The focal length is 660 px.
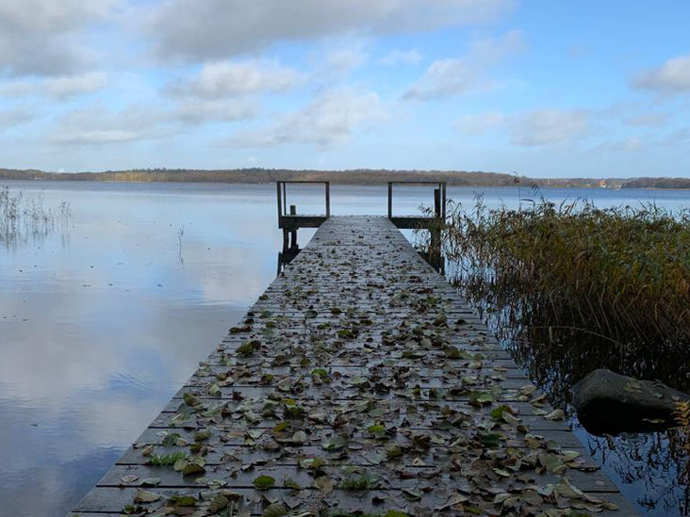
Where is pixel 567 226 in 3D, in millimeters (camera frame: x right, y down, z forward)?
(3375, -486, 10044)

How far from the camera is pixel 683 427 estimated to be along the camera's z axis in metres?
4.70

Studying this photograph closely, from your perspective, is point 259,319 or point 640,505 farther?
point 259,319

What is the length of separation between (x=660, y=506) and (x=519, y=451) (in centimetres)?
229

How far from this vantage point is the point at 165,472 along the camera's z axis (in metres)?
3.37

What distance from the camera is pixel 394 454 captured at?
354 centimetres

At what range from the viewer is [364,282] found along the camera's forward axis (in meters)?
9.57

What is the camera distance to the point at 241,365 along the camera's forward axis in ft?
17.4

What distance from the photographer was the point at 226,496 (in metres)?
3.07

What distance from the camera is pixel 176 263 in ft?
58.6

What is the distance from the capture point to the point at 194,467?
11.0 ft

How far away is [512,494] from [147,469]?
1.80 meters

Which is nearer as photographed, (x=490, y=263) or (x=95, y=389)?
(x=95, y=389)

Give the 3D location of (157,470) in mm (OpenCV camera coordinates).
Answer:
(-945, 1070, 3397)

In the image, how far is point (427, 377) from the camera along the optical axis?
505 cm

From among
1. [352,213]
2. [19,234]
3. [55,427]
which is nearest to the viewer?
[55,427]

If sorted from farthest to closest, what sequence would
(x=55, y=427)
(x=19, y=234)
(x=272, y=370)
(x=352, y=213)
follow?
(x=352, y=213), (x=19, y=234), (x=55, y=427), (x=272, y=370)

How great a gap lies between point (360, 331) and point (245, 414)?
2.44 metres

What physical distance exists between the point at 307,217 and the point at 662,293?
46.0ft

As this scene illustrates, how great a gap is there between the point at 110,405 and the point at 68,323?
415 cm

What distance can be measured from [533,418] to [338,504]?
1.69 metres

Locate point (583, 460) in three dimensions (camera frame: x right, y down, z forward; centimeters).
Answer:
(126, 107, 354)

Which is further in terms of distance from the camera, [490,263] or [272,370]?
[490,263]
